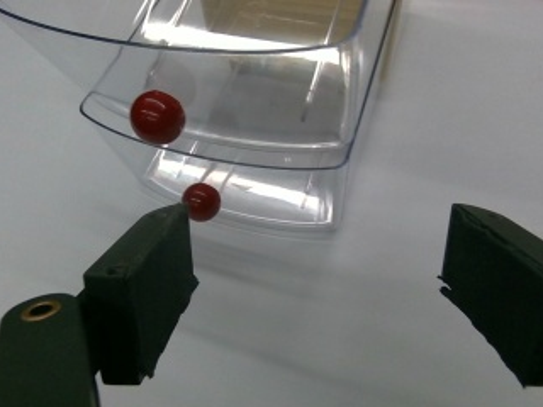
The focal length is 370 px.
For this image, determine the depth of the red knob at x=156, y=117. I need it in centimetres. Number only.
11.8
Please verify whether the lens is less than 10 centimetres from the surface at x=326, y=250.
No
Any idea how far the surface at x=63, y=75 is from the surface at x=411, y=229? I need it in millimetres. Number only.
286
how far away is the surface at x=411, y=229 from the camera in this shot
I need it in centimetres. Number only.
18.6
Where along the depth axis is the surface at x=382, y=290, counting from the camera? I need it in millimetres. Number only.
167
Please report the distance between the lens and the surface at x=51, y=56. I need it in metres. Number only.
0.309
